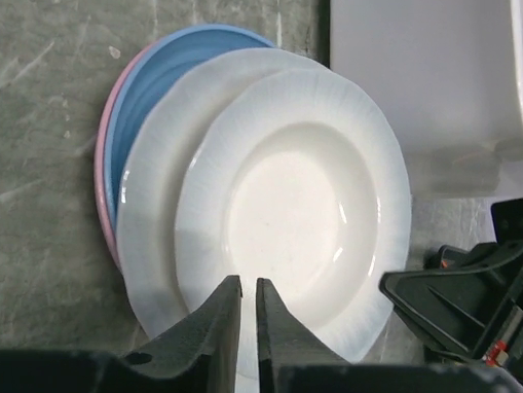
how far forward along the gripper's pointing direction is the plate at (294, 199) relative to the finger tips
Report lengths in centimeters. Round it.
approximately 9 cm
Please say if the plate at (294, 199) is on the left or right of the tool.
right
